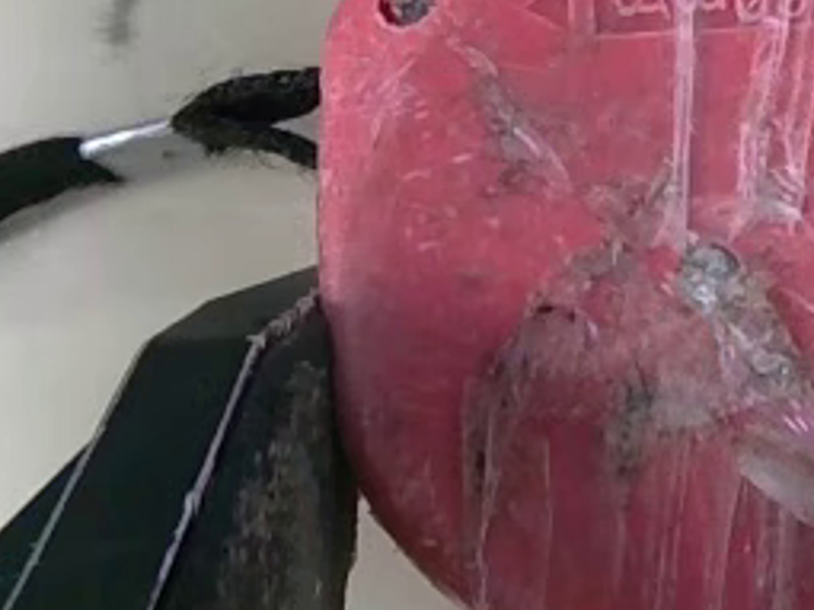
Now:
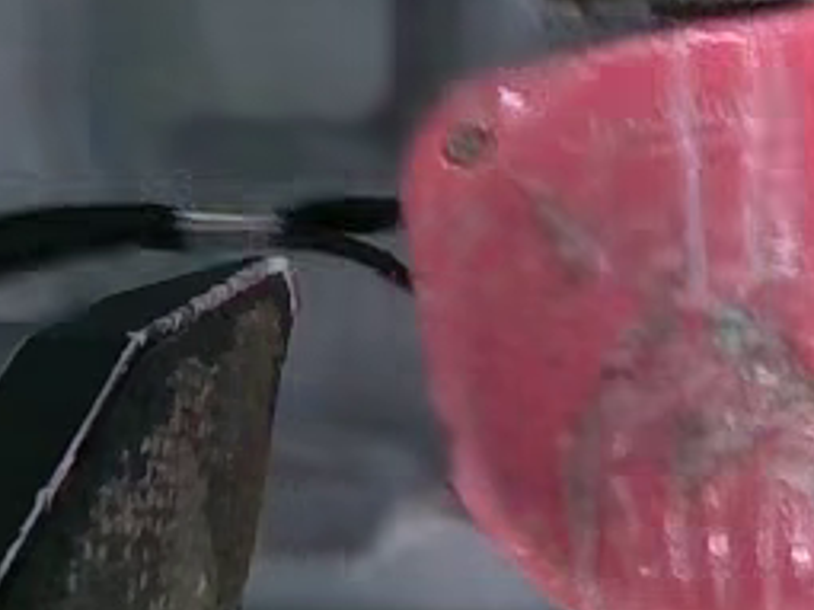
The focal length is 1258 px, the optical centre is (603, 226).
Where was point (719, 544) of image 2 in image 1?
moved
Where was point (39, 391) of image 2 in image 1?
on the gripper
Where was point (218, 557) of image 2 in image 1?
on the gripper
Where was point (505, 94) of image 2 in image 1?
moved
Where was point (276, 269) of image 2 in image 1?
on the gripper
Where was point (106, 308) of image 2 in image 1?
on the gripper
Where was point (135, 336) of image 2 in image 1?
on the gripper
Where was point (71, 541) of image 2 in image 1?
on the gripper
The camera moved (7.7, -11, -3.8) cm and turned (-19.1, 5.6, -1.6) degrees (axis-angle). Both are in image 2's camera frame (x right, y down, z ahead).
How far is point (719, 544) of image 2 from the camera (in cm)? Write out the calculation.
Same point in image 1: it moved, so can't triangulate
Estimated depth ≈ 9.9 cm
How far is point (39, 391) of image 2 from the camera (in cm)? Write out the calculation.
Same point in image 1: it moves with the camera, so can't triangulate
Estimated depth ≈ 6.9 cm
